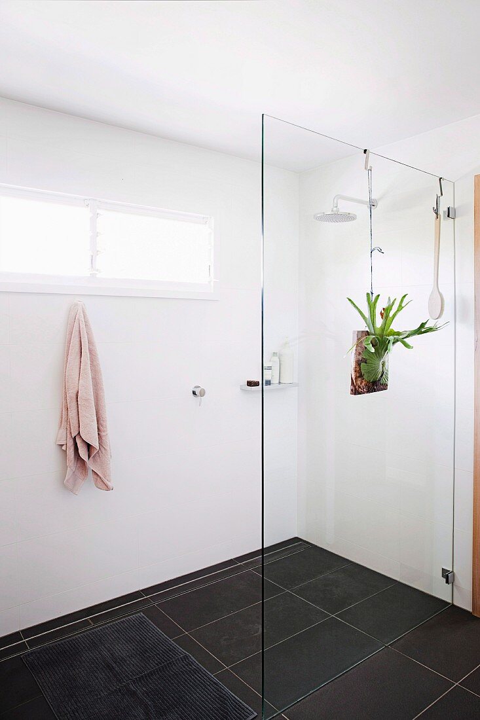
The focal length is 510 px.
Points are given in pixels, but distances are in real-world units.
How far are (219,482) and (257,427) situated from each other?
1.39 ft

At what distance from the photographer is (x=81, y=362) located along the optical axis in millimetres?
2475

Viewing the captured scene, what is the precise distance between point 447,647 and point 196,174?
8.96 ft

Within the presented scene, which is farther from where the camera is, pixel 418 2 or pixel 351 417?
pixel 351 417

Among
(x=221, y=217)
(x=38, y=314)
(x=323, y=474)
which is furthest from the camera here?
(x=221, y=217)

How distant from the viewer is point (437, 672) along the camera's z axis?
214cm

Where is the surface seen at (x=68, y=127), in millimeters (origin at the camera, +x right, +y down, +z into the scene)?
(-837, -1133, 2492)

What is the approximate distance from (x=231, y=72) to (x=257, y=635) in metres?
2.48

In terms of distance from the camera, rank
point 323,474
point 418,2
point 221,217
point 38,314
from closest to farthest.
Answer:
point 418,2, point 323,474, point 38,314, point 221,217

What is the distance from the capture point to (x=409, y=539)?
2389 mm

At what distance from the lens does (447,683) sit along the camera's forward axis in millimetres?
2068

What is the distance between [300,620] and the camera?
6.23ft

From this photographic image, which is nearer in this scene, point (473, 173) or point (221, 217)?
point (473, 173)

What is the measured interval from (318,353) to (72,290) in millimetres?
1302

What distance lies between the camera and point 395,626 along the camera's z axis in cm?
235

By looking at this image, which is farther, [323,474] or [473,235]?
[473,235]

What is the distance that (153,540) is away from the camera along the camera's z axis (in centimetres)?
289

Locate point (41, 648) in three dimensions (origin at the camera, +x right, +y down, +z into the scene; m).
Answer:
(-0.89, 1.30, 2.30)

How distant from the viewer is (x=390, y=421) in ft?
7.36

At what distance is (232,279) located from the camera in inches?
124

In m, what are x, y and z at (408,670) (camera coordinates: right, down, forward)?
(0.71, 1.31, 2.15)

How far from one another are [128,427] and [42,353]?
23.9 inches

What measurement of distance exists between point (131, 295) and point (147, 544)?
1.39 m
